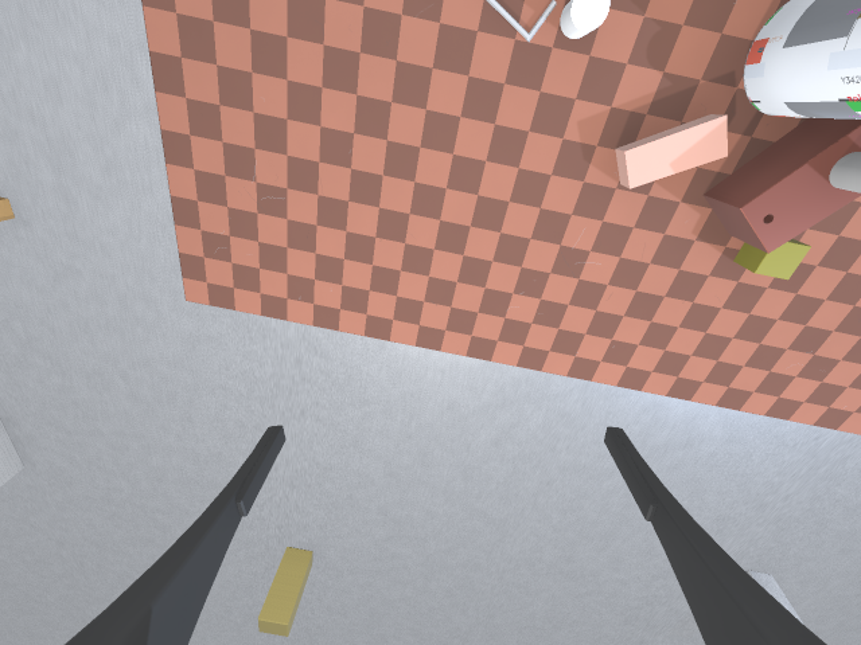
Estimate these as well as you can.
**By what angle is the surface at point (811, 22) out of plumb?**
~0 degrees

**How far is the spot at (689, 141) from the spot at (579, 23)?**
~104 millimetres

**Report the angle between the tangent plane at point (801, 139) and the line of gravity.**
~0 degrees

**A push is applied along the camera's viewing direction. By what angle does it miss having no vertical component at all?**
~61 degrees

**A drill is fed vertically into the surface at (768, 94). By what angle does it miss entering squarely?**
~90 degrees

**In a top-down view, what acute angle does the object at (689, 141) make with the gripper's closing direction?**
~20 degrees

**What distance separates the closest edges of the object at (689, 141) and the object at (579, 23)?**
~73 millimetres

